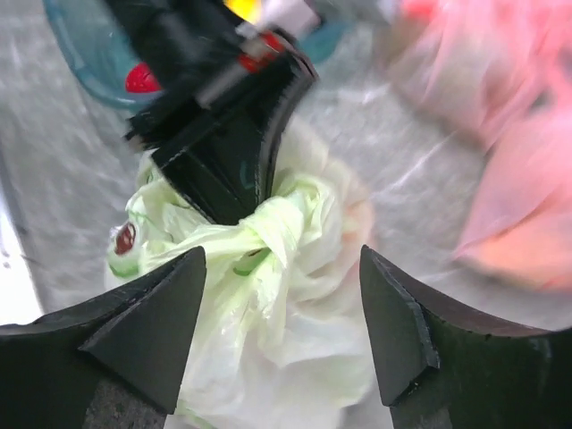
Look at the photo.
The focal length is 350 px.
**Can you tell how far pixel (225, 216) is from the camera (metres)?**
~0.217 metres.

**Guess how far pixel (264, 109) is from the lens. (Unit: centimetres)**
~18.1 centimetres.

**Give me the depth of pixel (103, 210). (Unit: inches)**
~15.6 inches.

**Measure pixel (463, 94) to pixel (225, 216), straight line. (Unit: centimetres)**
~33.8 centimetres.

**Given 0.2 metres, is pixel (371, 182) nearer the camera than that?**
No.

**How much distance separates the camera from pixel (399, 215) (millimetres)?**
~419 millimetres.

